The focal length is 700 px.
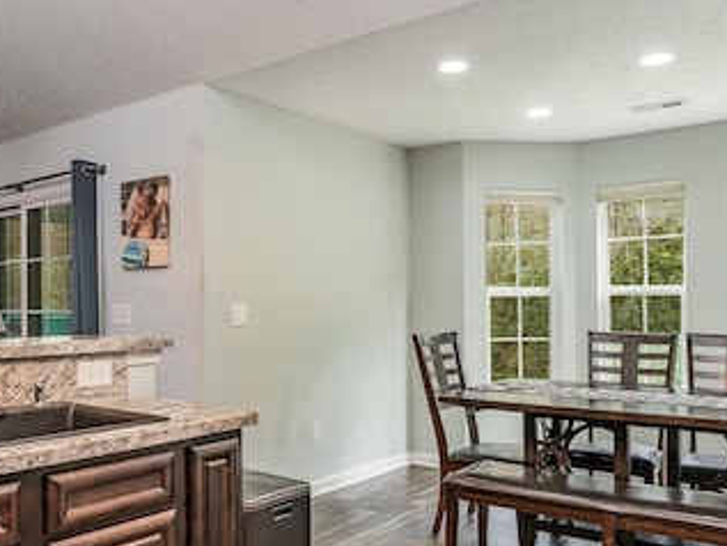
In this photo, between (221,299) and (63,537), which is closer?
(63,537)

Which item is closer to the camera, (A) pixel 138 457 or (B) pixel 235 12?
(A) pixel 138 457

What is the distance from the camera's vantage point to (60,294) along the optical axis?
177 inches

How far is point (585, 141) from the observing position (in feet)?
17.8

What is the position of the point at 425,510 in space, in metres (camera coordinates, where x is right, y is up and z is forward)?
(0.36, -1.42, 4.14)

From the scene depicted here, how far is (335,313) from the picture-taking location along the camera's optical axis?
4.67m

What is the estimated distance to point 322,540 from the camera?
3594 mm

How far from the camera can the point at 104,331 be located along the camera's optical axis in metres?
4.18

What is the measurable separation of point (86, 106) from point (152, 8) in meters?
1.27

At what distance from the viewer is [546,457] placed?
137 inches

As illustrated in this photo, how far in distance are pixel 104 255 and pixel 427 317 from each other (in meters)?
2.45

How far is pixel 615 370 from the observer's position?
4129 mm

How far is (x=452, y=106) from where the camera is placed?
174 inches

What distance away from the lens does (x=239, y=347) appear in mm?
3920

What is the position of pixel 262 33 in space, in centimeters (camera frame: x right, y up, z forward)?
(-47, 109, 321)

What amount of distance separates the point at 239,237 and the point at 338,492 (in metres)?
1.84

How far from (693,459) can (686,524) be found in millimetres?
1050

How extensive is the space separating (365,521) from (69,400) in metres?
2.19

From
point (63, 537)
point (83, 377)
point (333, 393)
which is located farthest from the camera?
point (333, 393)

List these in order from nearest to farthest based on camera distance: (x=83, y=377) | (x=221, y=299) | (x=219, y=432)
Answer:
(x=219, y=432) → (x=83, y=377) → (x=221, y=299)

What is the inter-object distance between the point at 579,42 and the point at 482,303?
232cm

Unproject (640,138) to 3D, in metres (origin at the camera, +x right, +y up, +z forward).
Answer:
(1.97, 0.95, 5.22)

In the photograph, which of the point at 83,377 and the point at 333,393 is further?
the point at 333,393
